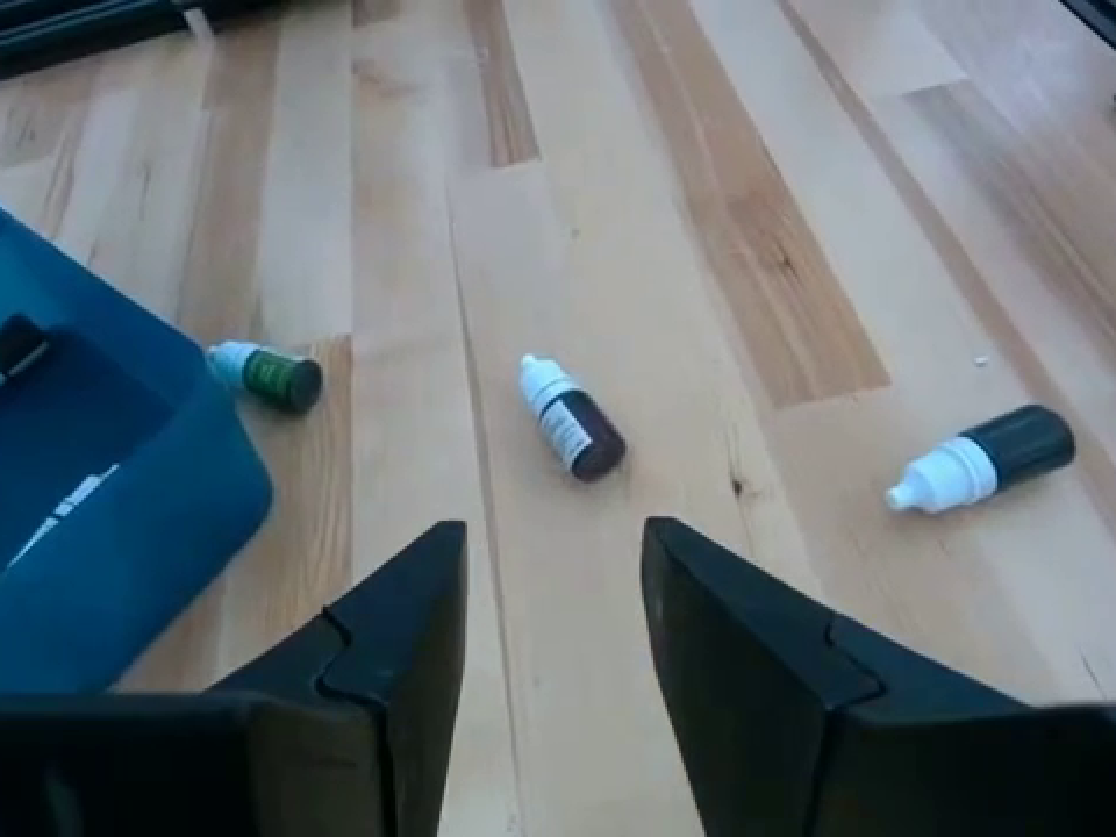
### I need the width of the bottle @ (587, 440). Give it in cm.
1.8 centimeters

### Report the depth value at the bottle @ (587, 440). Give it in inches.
8.8 inches

